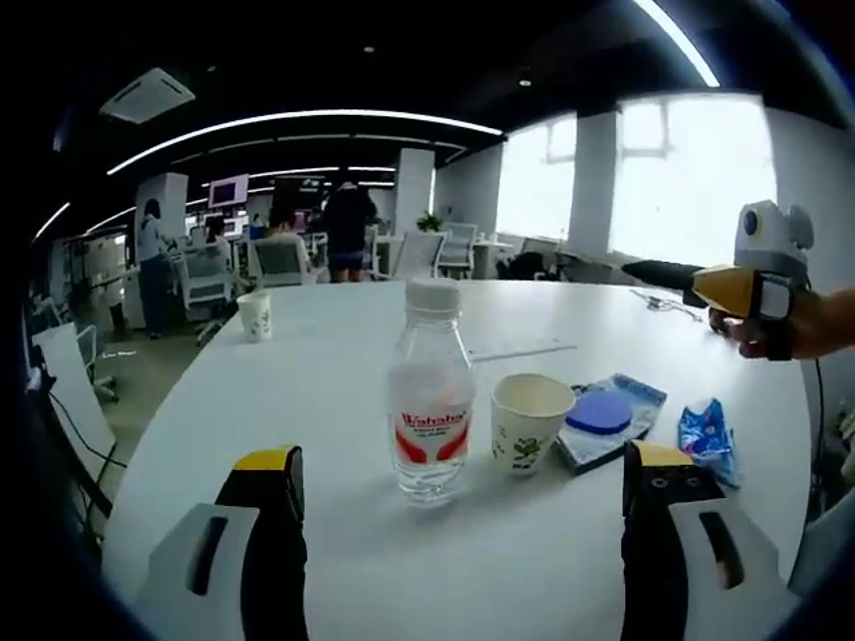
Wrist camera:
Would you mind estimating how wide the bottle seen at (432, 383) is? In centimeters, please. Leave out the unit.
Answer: 5.1
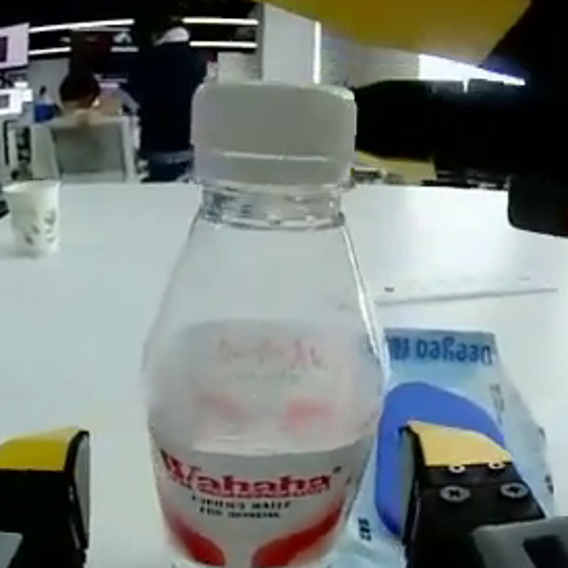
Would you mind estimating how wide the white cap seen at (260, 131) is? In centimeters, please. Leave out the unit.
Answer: 1.7
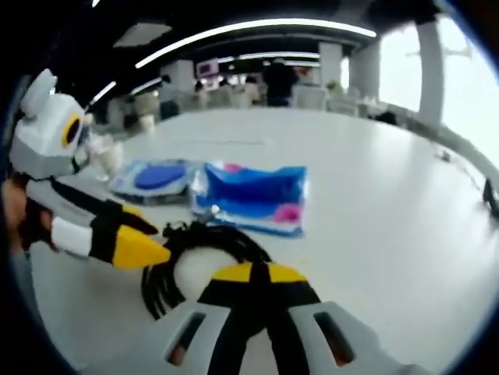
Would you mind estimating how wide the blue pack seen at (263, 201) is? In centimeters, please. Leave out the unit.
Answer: 13.1
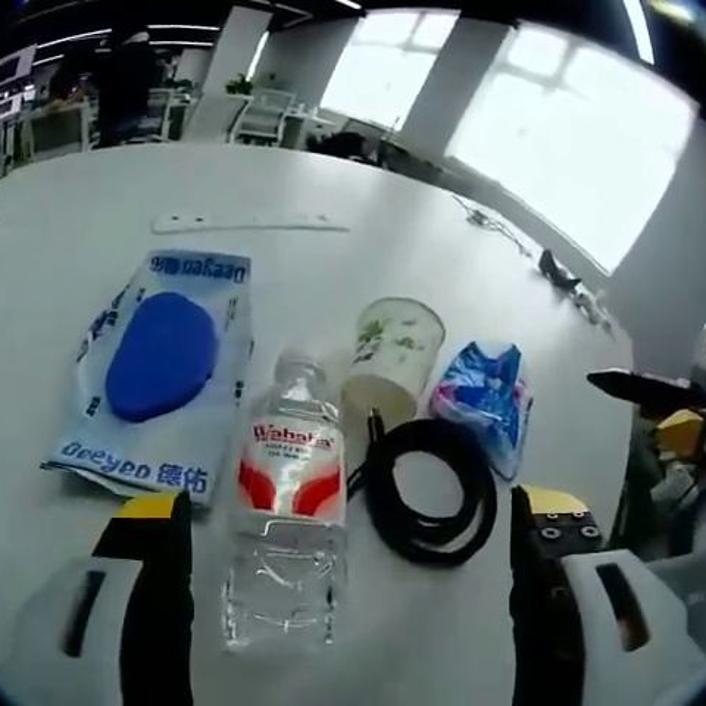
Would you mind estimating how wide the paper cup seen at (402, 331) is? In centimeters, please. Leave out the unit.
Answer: 5.3
